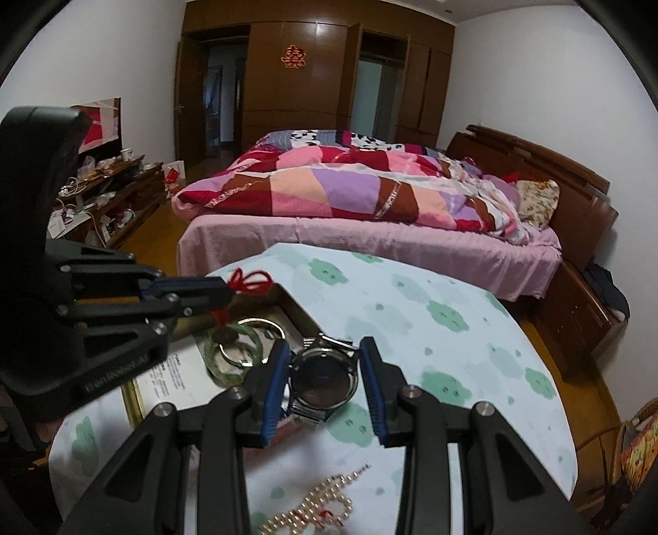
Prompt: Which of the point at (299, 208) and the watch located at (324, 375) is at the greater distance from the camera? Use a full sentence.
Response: Ranking the point at (299, 208) and the watch located at (324, 375) by depth, the farther comes out as the point at (299, 208).

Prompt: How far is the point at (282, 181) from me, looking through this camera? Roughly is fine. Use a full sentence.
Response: The range from the camera to the point at (282, 181) is 85 cm.

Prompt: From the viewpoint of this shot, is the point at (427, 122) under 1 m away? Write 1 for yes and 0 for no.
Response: 0

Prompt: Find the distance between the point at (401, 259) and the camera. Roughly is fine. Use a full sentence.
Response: In this image, the depth of the point at (401, 259) is roughly 90 cm.

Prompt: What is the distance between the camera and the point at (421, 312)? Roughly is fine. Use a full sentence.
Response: From where the picture was taken, the point at (421, 312) is about 33 cm away.

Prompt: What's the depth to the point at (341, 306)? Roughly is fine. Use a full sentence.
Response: The point at (341, 306) appears at a camera distance of 33 cm.

